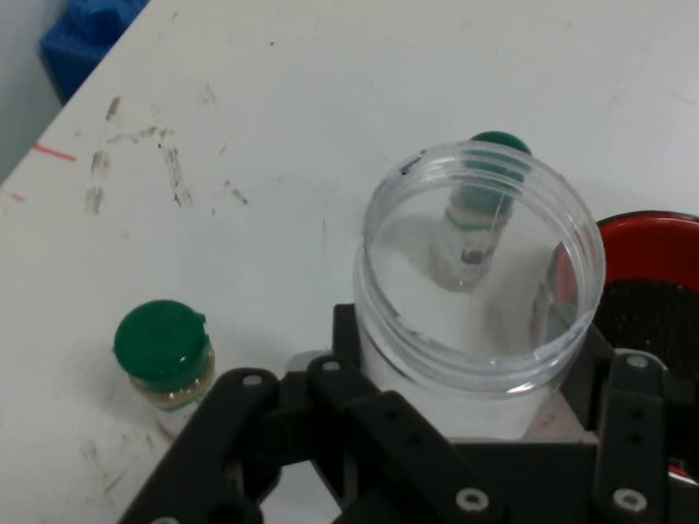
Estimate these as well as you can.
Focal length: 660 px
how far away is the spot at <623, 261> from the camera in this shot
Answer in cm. 38.1 cm.
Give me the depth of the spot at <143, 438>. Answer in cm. 35.4 cm.
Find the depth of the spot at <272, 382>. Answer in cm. 14.3 cm.
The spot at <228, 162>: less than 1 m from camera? Yes.
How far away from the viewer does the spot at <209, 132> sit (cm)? 46.9 cm.
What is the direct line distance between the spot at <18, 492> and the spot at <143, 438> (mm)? 65 mm.
